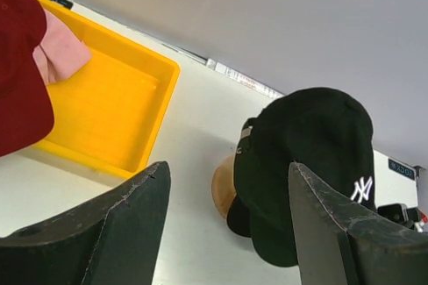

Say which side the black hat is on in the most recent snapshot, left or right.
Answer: Right
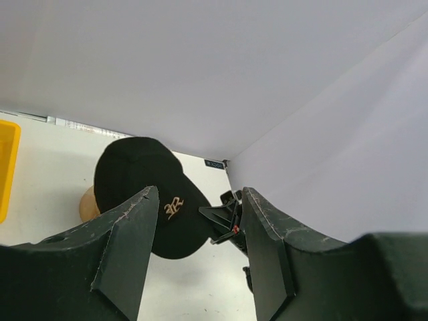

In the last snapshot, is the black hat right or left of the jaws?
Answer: Left
